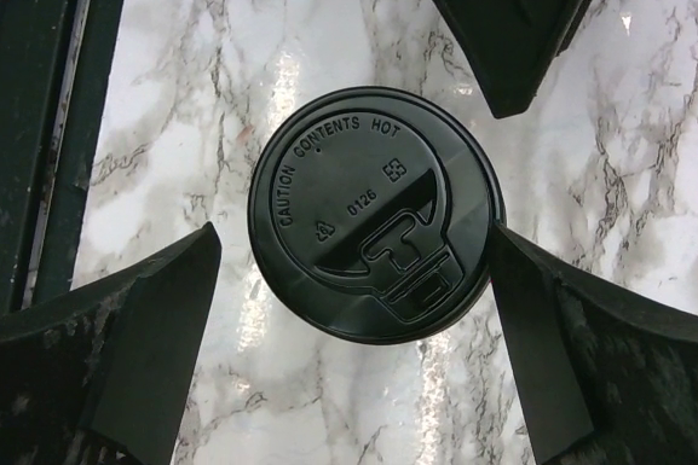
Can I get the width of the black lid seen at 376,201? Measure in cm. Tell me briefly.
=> The true width of the black lid seen at 376,201 is 7.5 centimetres.
